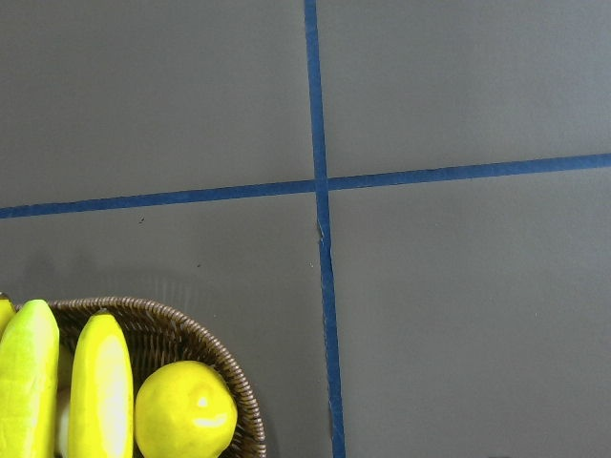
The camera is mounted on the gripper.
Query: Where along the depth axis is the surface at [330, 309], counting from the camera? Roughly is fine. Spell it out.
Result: Thirty-six centimetres.
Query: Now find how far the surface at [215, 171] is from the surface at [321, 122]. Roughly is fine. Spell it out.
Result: Ten centimetres.
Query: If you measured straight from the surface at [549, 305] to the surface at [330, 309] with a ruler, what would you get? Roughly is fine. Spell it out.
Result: Seventeen centimetres.
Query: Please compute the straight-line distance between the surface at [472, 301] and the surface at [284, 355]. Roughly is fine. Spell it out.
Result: Sixteen centimetres.
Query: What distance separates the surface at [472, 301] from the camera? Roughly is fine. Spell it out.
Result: Thirty-five centimetres.
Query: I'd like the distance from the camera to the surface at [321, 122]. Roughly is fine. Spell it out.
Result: Thirty-six centimetres.
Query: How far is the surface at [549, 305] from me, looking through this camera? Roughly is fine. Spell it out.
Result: Thirty-four centimetres.
